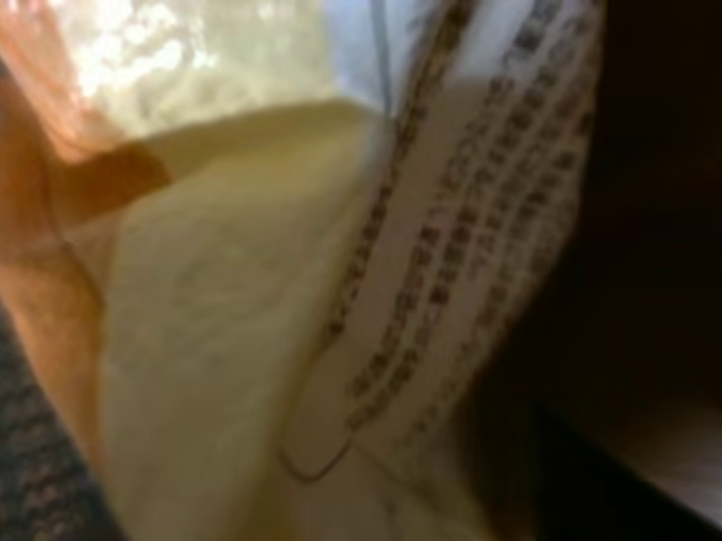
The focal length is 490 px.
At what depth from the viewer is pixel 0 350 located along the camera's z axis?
554mm

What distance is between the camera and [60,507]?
0.575 metres

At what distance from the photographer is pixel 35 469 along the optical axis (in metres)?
0.562

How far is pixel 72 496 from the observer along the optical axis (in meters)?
0.584

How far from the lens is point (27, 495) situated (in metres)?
0.555
